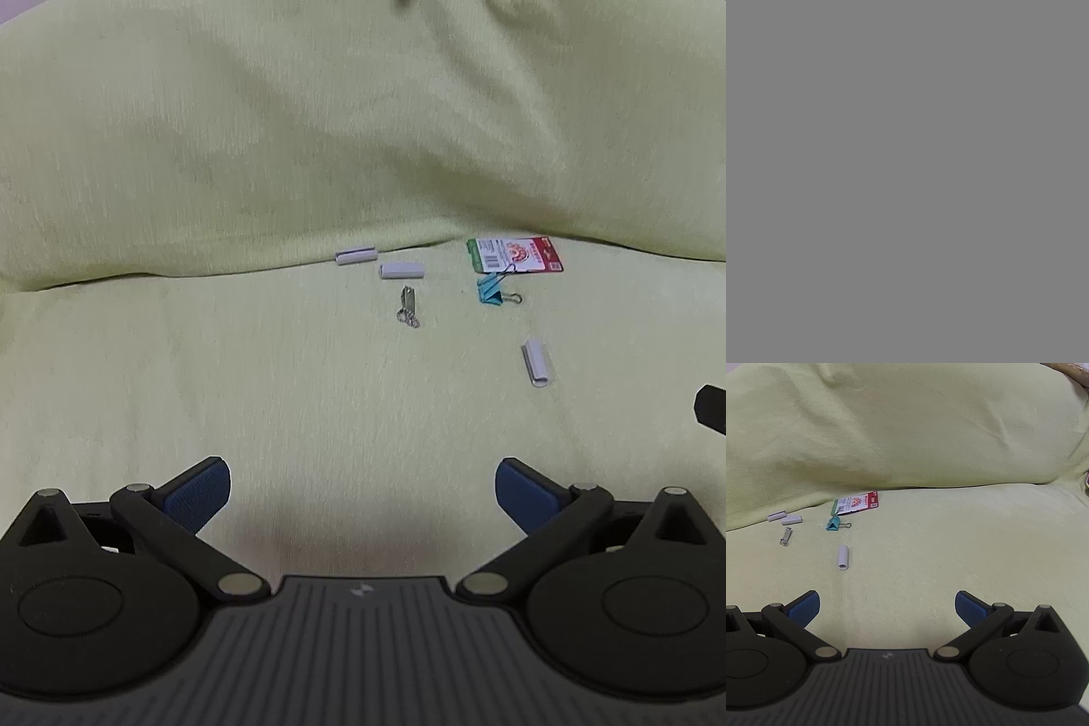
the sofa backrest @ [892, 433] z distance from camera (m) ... 0.403
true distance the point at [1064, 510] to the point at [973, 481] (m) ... 0.253
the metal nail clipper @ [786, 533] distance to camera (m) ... 0.380
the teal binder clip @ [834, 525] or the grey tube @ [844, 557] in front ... grey tube
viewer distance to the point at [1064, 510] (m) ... 0.418
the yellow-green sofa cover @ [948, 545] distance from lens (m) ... 0.348
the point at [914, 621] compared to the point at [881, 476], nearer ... point at [914, 621]
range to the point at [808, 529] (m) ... 0.396
